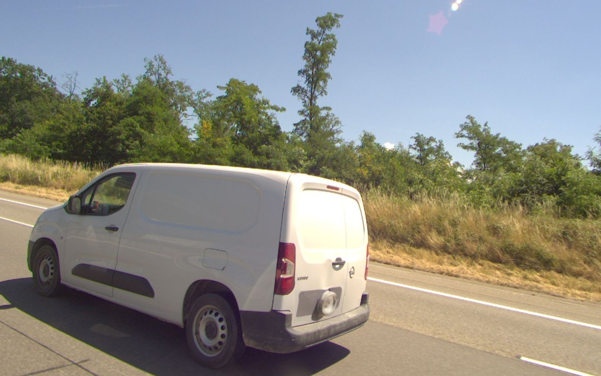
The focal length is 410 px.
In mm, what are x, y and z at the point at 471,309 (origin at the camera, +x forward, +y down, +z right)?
(7824, 2336, 3411)

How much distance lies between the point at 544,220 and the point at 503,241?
179 cm

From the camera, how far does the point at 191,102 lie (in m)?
64.6

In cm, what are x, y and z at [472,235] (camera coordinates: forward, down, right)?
(1504, 173, 654)

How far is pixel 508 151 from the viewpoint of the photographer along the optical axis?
43653mm

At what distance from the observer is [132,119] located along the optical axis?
43.4 m

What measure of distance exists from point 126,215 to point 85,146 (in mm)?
45723

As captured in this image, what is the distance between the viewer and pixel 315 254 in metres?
3.14

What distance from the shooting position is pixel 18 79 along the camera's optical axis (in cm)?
7708

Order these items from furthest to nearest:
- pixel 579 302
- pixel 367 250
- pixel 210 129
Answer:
pixel 210 129 → pixel 579 302 → pixel 367 250

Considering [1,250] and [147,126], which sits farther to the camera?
[147,126]

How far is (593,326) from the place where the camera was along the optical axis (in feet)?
24.6

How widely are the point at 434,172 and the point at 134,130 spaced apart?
32.0 meters

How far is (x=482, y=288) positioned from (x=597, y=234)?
5.31 meters

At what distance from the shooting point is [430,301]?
816 cm

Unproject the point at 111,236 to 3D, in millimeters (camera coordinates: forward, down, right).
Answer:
(4609, 515, -2055)

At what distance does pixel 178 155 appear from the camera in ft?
116

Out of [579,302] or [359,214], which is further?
[579,302]

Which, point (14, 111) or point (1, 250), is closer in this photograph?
point (1, 250)

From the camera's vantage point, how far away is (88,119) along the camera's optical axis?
1790 inches

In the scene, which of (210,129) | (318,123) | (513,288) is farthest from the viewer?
(210,129)

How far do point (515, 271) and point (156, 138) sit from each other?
1311 inches

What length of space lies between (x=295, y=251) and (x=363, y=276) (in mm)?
608
